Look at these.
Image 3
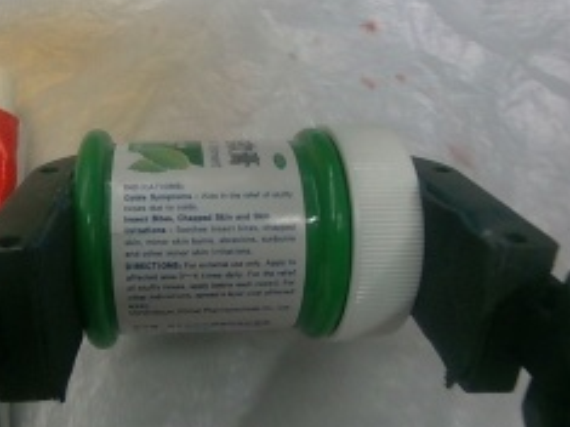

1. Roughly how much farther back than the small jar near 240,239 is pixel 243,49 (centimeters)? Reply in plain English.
9.4 cm more distance.
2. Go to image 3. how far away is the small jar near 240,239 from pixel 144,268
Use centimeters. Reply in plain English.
I'd say 1.5 cm.
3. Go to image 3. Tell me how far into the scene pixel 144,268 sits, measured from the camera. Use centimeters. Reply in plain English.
I'd say 7.5 cm.
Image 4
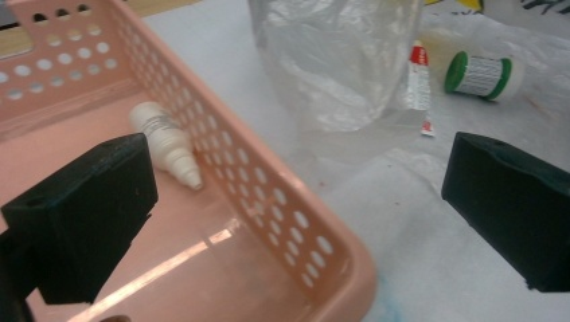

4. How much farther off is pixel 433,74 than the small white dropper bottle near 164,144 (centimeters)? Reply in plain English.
11.2 cm, approximately.
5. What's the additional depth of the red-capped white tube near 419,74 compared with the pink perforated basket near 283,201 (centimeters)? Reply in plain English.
Around 15.4 cm deeper.
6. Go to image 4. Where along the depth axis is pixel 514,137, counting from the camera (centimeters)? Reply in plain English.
Pixel 514,137 sits about 26.3 cm away.
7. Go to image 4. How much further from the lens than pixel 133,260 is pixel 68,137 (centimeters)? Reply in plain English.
5.5 cm more distance.
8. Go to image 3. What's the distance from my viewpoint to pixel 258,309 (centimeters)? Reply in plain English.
8.1 cm, roughly.
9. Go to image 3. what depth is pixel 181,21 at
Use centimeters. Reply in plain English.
The depth is 17.3 cm.
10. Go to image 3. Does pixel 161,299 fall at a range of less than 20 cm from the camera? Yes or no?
yes
